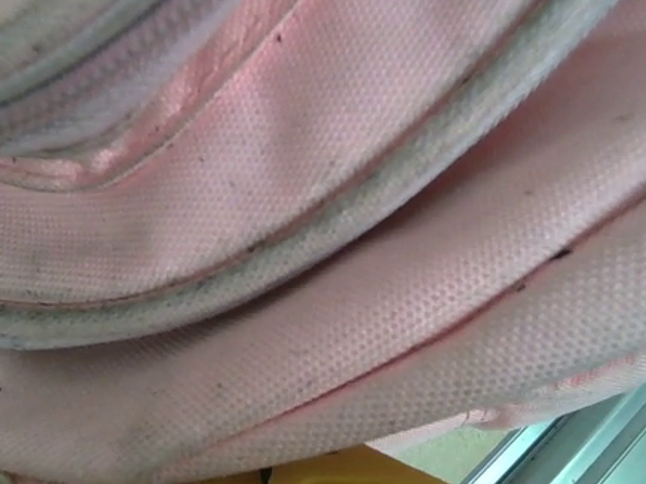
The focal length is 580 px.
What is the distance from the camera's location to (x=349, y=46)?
0.071 metres

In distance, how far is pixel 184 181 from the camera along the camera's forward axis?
2.89 inches

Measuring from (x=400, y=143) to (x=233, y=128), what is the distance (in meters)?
0.021

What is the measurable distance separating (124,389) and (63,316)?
13 millimetres

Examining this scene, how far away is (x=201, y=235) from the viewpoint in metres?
0.072

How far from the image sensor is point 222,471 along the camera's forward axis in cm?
6.8

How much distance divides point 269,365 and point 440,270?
22 millimetres

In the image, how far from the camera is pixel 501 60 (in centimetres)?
6.7

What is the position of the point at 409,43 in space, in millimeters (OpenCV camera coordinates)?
(10, -23, 69)

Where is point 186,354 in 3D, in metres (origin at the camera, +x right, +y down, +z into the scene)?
(-0.018, 0.015, 0.074)

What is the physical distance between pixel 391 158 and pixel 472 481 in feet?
0.687

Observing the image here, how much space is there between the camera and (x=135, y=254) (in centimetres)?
7.2

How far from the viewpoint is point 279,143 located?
0.072m

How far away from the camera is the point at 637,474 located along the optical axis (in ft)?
0.907

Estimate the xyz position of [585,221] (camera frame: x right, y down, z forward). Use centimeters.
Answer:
(2.8, -0.2, 6.6)

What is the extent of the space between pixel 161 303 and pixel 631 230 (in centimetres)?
5.5

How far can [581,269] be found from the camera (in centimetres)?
6.5

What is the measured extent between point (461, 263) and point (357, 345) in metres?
0.015
